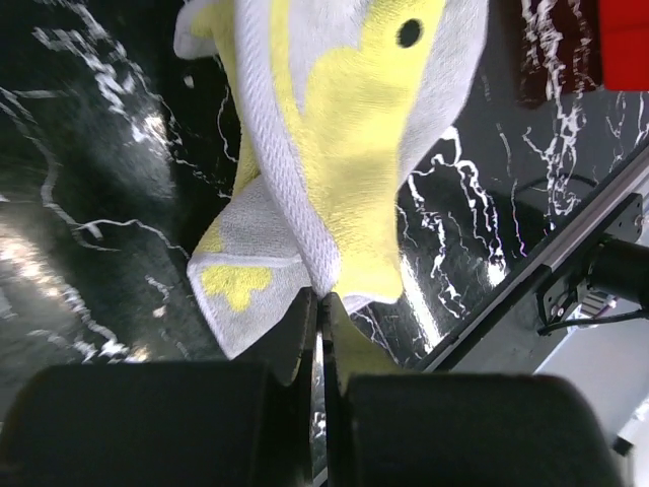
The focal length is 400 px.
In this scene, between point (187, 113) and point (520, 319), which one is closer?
point (187, 113)

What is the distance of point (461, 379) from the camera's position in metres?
0.033

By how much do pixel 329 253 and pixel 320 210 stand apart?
1.7cm

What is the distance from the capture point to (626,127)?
1.417 ft

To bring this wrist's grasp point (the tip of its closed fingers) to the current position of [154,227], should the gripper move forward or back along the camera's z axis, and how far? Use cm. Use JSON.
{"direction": "forward", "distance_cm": 6.1}

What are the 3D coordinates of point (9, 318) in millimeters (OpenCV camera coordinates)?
(-152, 34, 188)

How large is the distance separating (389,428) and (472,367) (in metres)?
0.414

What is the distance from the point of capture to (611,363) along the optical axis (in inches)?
23.68

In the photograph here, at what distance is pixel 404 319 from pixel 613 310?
14.89 inches

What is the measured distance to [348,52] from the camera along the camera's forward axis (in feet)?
0.615

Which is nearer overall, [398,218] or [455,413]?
[455,413]

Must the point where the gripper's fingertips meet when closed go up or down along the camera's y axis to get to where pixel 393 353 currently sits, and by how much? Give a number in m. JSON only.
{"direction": "down", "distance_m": 0.072}

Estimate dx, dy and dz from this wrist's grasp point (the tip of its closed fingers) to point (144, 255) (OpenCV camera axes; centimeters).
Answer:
(-9.6, -1.5, 6.2)

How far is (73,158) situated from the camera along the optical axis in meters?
0.183

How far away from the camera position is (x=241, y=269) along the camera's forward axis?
0.715 ft

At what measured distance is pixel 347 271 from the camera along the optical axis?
0.455ft

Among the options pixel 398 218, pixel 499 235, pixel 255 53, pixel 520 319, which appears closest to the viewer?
pixel 255 53

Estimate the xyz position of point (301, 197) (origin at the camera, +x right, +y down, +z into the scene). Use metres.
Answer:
(-0.008, -0.017, 0.134)

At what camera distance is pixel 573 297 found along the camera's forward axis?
1.490ft

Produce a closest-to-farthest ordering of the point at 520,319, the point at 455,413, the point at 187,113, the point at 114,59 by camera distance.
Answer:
1. the point at 455,413
2. the point at 114,59
3. the point at 187,113
4. the point at 520,319

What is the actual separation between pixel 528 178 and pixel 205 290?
1.015 ft

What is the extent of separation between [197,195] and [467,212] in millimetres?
225

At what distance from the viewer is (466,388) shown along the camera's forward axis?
33mm

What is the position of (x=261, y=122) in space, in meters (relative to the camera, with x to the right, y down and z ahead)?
(-0.021, -0.041, 0.129)

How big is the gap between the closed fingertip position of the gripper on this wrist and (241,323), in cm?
9.8

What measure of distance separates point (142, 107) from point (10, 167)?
0.206 ft

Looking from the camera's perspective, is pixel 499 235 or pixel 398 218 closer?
pixel 398 218
